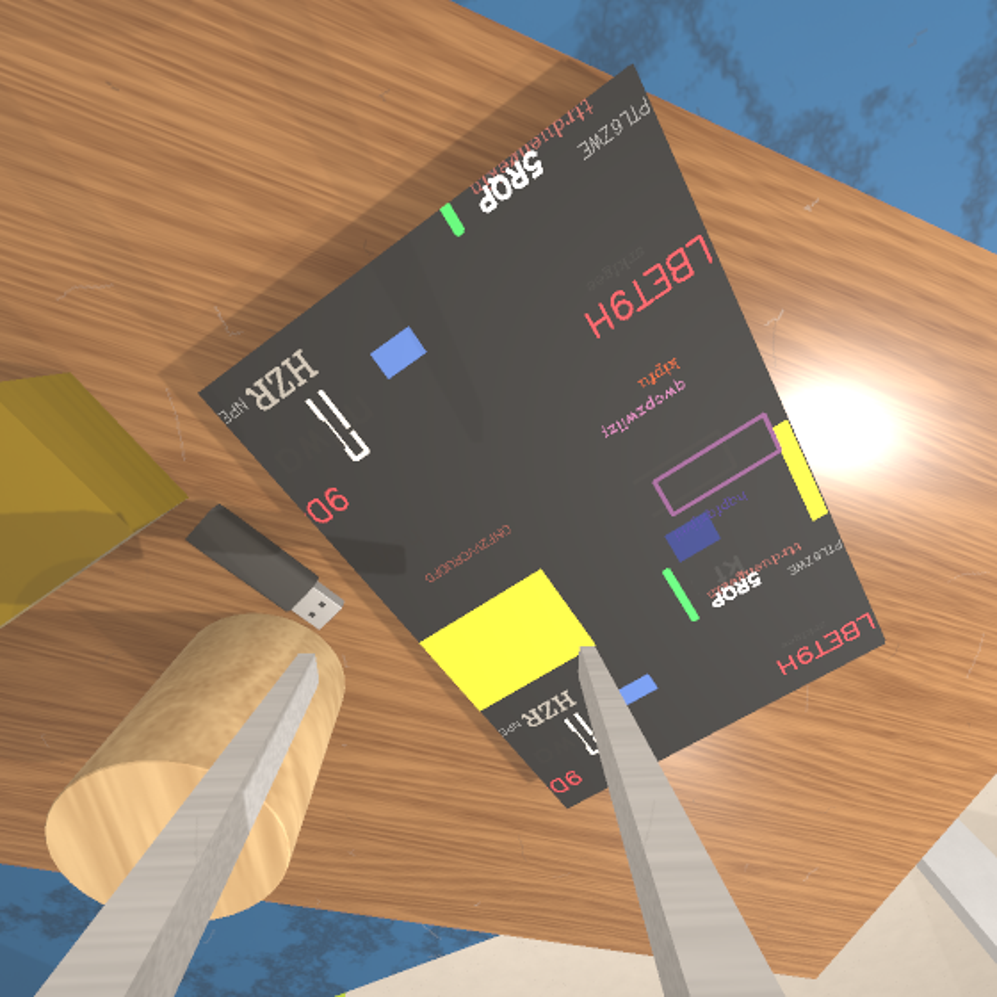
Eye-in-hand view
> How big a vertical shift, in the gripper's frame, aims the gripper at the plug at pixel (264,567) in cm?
0.3 centimeters up
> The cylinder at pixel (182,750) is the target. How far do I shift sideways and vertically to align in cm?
6.4 centimeters left and 2.1 centimeters down
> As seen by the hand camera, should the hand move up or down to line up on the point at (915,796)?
down
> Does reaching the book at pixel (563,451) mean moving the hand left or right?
right
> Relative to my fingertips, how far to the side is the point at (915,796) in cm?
20.3 centimeters right
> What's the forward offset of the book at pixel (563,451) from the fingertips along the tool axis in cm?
about 4.1 centimeters
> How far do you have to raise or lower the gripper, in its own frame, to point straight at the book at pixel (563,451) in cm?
4.1 centimeters up
